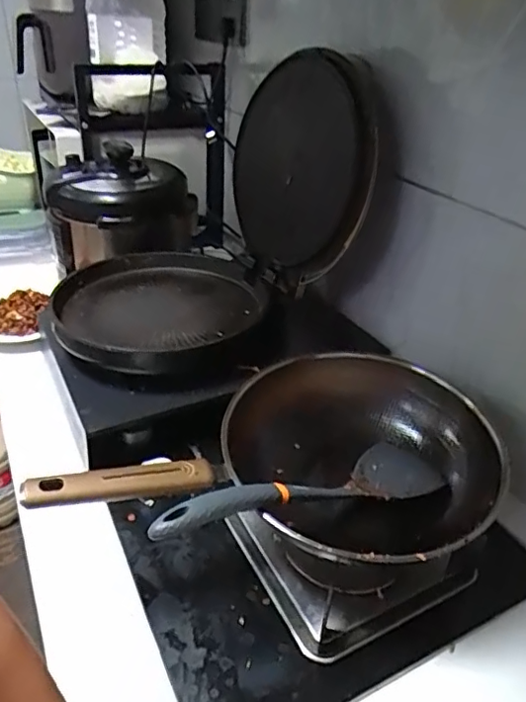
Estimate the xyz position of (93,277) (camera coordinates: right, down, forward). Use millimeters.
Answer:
(-286, -124, 927)

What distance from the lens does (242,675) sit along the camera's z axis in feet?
1.752

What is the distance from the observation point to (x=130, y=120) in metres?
1.215

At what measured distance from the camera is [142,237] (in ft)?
3.293

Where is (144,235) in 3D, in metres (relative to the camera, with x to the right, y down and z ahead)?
(-0.216, -0.210, 1.004)

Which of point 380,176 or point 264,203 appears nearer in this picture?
point 380,176

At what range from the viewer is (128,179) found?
1.058 m

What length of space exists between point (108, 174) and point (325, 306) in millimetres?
478

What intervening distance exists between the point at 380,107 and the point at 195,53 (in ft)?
1.911

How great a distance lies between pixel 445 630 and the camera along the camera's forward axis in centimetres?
58.3

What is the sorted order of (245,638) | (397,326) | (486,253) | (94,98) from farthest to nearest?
1. (94,98)
2. (397,326)
3. (486,253)
4. (245,638)

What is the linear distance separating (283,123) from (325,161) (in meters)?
0.127

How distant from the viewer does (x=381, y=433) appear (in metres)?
0.697

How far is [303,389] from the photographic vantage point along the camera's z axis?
0.725 m

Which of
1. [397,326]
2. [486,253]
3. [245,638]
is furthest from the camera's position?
[397,326]

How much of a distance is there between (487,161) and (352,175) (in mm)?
209

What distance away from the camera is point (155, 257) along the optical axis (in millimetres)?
1002

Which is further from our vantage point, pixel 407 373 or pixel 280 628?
pixel 407 373

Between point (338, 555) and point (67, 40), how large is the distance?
48.19 inches

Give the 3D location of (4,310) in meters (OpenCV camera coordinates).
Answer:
(-0.472, -0.073, 1.005)

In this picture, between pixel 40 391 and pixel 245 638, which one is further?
pixel 40 391

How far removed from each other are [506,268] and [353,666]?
50.9 cm

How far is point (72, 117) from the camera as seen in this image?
1155 mm
